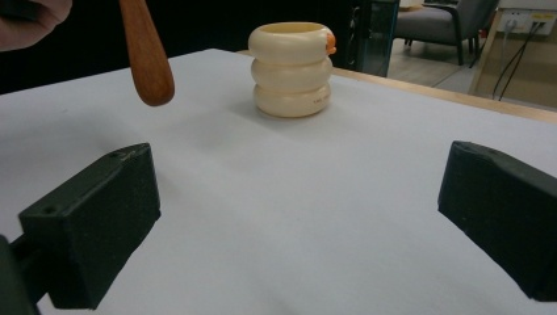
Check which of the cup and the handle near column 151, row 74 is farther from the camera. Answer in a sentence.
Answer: The cup is further away.
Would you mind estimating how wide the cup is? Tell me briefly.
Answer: Best guess: 3.8 in.
